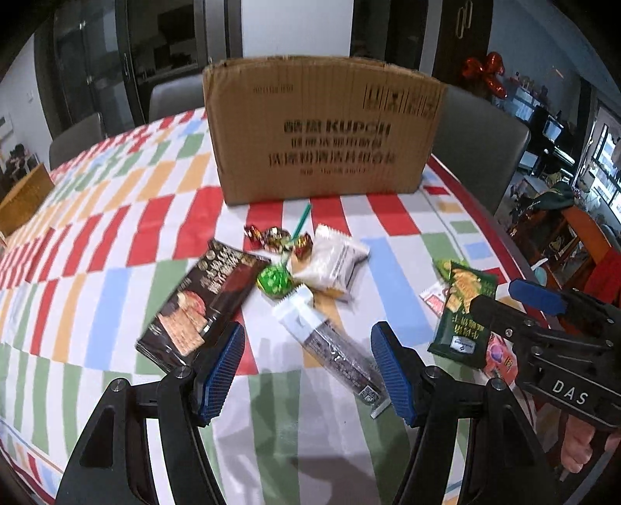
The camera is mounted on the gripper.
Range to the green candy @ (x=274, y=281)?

0.172 m

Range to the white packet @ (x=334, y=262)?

0.178 m

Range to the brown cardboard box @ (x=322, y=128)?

0.193 m

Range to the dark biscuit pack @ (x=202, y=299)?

0.167 m

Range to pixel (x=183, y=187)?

0.282 m

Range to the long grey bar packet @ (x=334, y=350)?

0.150 m

